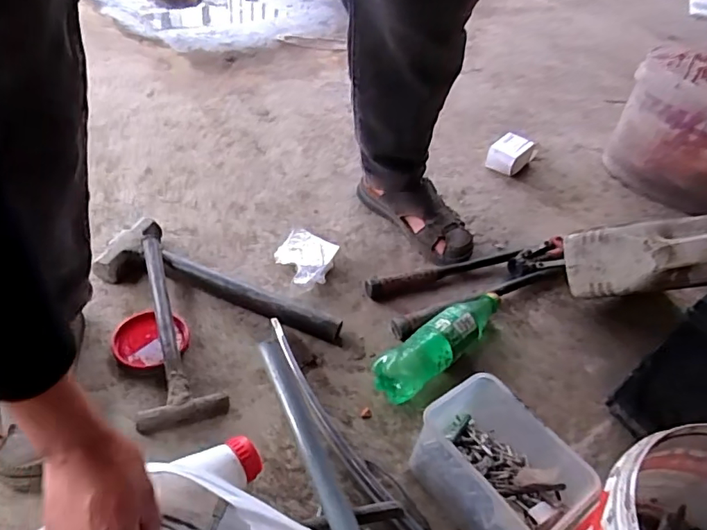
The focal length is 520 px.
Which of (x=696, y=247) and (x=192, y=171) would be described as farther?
(x=192, y=171)

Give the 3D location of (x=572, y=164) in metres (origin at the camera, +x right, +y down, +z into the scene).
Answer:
(0.482, -0.220, 1.157)

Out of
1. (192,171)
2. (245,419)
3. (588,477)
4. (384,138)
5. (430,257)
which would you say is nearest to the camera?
(588,477)

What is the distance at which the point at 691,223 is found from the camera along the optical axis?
2.379 feet

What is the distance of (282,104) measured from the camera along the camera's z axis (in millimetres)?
1203

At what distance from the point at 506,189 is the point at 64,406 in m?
0.902

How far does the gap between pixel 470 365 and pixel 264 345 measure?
0.301 metres

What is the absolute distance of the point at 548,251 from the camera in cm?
88.2

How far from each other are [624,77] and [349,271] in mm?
1277

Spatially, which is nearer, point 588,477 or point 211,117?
point 588,477

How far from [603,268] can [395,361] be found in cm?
34.6

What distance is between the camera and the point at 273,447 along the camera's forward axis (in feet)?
1.941

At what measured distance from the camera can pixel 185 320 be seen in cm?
70.3

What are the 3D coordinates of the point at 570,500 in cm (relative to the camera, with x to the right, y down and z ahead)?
(21.8, 23.7, 51.7)

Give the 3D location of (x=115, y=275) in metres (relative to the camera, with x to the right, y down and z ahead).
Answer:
(-0.335, 0.015, 0.723)

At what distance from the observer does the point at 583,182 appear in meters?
1.098

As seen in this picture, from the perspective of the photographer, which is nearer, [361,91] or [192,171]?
[361,91]

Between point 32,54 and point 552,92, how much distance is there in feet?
4.751

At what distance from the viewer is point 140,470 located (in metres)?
0.420

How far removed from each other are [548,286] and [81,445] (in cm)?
70.5

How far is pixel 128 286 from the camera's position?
73.8cm

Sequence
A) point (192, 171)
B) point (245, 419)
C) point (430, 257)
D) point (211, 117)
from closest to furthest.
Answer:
point (245, 419)
point (430, 257)
point (192, 171)
point (211, 117)

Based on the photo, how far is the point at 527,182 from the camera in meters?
1.085
